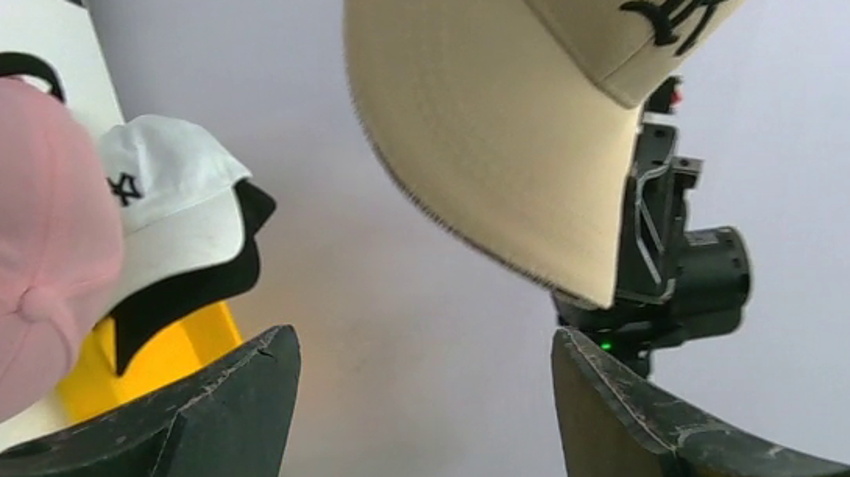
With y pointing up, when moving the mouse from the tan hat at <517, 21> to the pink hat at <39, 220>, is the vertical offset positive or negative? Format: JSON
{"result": "negative"}

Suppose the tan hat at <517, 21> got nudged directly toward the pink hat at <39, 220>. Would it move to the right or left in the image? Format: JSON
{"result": "left"}

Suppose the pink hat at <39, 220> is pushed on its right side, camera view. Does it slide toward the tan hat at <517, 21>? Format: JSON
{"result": "no"}

